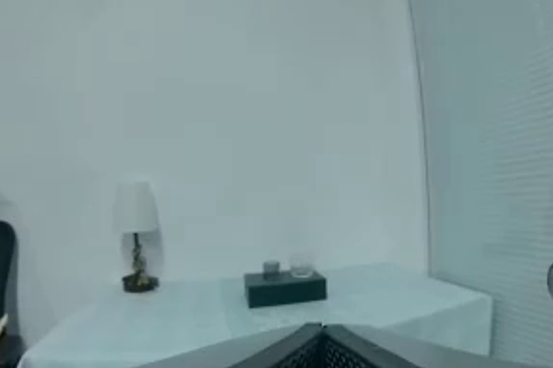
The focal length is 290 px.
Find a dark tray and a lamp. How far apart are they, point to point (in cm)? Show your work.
Dark tray: at (284, 288), depth ≈ 83.2 cm
Lamp: at (137, 209), depth ≈ 89.2 cm
Offset across the image ≈ 55.3 cm
Depth offset = 89.2 − 83.2 = 6.0 cm
Total distance = √(offset across the image² + depth offset²) = √(55.3² + 6.0²) = 55.6 cm
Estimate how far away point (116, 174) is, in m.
0.979
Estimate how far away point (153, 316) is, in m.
0.698
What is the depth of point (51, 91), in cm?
89.3
